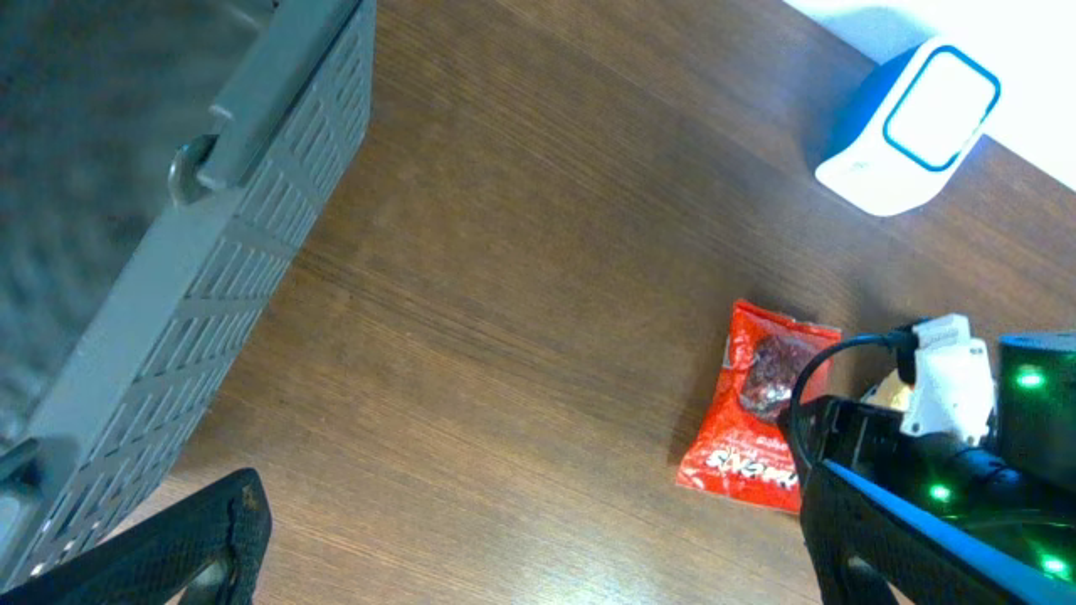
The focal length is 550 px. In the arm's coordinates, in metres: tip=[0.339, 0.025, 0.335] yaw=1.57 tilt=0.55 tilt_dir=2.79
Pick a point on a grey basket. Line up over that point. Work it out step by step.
Grey basket: pixel (296, 91)
Spot straight below the gripper: (449, 370)
Gap right in the image ≈ -0.058 m
Gap up in the image ≈ 0.100 m
Image right, in the arm's axes = (cos(yaw), sin(yaw)) = (cos(1.57), sin(1.57)) = (0.001, 1.000)
Image up, in the arm's axes = (-sin(yaw), cos(yaw)) = (-1.000, 0.001)
Move = gap right × image right + gap up × image up = -0.058 × (0.001, 1.000) + 0.100 × (-1.000, 0.001) = (-0.100, -0.058) m
New position = tip + move = (0.339, 0.025) + (-0.100, -0.058) = (0.239, -0.033) m
Distance to move = √((-0.100)² + (-0.058)²) = 0.116 m
Lined up already (within 0.02 m)? 0.116 ≥ 0.02, so no
